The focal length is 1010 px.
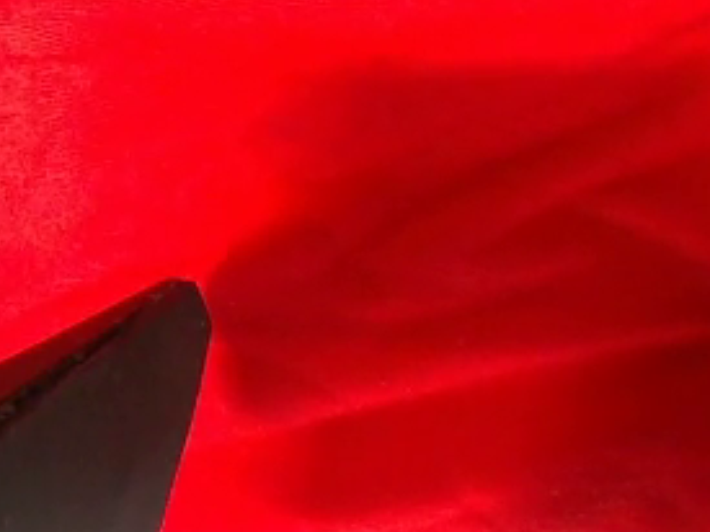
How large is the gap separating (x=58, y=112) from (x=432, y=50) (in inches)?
2.22

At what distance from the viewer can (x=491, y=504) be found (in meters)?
0.159

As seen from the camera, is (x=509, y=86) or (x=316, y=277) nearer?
(x=509, y=86)

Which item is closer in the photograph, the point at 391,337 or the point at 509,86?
the point at 509,86

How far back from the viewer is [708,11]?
0.402 ft

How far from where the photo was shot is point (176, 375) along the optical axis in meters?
0.144

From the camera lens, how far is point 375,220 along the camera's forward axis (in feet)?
0.485

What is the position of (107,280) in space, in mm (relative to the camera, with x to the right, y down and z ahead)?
(-37, 2, 163)

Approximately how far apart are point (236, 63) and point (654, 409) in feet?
0.260

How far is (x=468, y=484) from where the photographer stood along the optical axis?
159mm

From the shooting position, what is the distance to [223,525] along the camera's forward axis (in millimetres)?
170

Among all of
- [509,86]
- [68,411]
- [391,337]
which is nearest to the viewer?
[68,411]

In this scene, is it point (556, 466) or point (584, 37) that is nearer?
point (584, 37)

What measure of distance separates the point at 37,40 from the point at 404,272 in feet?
0.202

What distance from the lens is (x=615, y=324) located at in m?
0.145

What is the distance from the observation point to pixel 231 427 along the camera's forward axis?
6.53 inches

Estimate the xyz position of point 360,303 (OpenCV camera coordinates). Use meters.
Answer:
(0.001, 0.005, 0.154)

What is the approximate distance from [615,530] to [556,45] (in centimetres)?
7.6

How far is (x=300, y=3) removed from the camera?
0.137 meters

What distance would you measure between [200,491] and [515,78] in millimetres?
85

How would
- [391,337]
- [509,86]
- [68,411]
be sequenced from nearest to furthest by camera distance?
[68,411] < [509,86] < [391,337]

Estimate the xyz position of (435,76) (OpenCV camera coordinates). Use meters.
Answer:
(0.011, -0.026, 0.135)

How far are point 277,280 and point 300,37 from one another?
3.8 centimetres
